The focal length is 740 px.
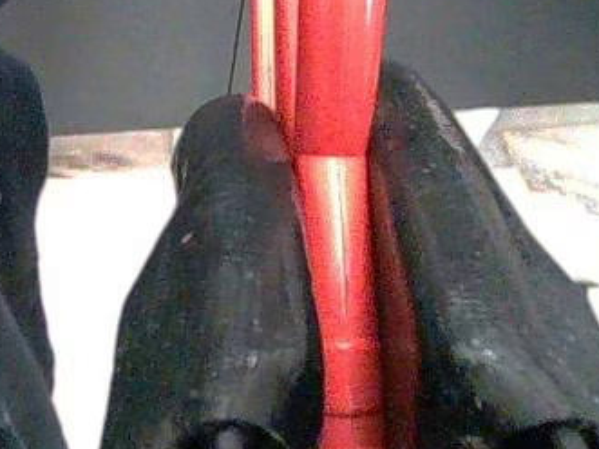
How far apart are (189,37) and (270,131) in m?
0.579

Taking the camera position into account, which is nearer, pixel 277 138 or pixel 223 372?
pixel 223 372

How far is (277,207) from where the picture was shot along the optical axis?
70mm

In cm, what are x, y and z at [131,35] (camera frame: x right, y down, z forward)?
(-14.6, -16.5, 61.5)

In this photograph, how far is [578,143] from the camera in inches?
44.59

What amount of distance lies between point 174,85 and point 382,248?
0.638 m

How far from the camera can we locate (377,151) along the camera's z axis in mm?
76

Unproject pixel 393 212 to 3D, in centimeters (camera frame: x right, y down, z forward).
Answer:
(0.9, -0.1, 7.1)

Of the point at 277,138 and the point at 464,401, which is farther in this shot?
the point at 277,138

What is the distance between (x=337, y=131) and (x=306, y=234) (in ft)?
0.036

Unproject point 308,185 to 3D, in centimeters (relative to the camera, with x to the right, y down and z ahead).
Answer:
(0.1, -0.4, 7.6)

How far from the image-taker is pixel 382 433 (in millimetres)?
74

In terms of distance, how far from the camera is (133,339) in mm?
63

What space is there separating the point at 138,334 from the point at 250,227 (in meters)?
0.014

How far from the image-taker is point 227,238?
0.066 metres

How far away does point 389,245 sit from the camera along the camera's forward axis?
0.231ft

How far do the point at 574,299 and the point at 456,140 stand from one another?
0.019m

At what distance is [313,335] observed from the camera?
2.48 inches

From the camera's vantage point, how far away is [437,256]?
0.065 meters

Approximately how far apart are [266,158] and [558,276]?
1.15 inches
